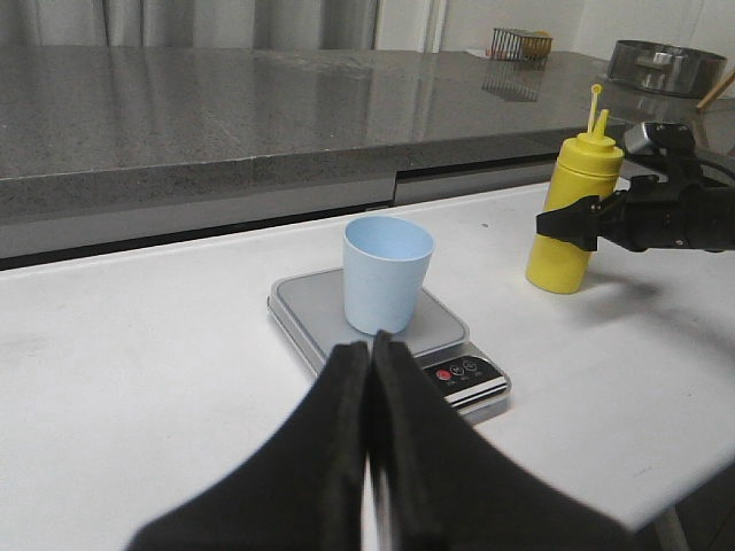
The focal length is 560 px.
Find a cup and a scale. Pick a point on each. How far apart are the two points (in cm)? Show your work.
Cup: at (388, 249), depth ≈ 49.1 cm
Scale: at (304, 303), depth ≈ 50.1 cm
Offset in the image plane ≈ 8.9 cm
Depth offset = 50.1 − 49.1 = 1.0 cm
Total distance = √(offset in the image plane² + depth offset²) = √(8.9² + 1.0²) = 9.0 cm
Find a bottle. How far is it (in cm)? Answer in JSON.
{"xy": [590, 160], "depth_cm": 56.0}
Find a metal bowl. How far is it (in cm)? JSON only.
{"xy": [667, 69], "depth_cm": 125.2}
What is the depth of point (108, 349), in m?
0.475
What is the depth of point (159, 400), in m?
0.431
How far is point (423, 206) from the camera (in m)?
0.810
